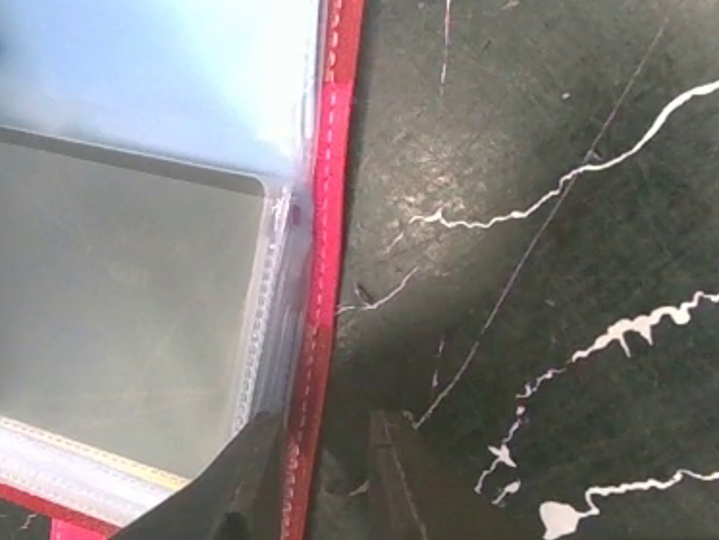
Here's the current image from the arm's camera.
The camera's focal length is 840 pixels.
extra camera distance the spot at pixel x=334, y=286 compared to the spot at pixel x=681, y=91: 0.9 inches
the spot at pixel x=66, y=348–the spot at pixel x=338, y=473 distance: 2.2 inches
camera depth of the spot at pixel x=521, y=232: 5.5 inches
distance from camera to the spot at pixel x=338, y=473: 6.4 inches
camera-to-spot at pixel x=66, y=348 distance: 6.0 inches
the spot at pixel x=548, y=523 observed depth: 5.9 inches
